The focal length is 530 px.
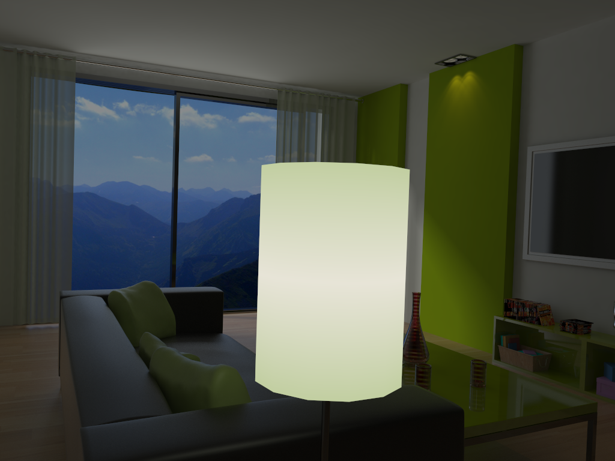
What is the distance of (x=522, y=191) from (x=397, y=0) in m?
1.92

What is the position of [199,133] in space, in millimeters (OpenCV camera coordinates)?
(-2427, -2171, 11922)

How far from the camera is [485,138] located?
4.72m

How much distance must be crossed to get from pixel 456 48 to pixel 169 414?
4.16 metres

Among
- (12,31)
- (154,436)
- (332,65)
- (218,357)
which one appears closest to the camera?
(154,436)

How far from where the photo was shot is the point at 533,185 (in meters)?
4.33

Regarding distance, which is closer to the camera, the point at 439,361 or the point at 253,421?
the point at 253,421

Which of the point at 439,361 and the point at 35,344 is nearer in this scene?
the point at 439,361

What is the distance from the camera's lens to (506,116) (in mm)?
4510

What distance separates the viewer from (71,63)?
16.8 ft

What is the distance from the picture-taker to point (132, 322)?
9.86 feet

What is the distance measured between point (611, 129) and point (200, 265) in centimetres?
956

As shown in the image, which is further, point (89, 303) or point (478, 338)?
point (478, 338)

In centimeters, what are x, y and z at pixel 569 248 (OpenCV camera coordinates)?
(198, 14, 403)

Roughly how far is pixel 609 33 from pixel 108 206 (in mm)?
9851

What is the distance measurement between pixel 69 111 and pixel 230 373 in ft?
14.7

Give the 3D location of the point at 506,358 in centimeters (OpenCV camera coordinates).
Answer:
(159, 102, 425)

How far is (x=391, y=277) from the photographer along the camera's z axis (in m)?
0.92

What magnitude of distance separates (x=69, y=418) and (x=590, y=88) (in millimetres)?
3961

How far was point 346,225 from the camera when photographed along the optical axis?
2.87ft

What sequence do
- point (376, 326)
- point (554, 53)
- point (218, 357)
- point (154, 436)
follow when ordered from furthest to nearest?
point (554, 53)
point (218, 357)
point (154, 436)
point (376, 326)

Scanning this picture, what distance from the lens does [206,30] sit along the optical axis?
4375mm

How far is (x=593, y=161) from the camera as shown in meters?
3.86
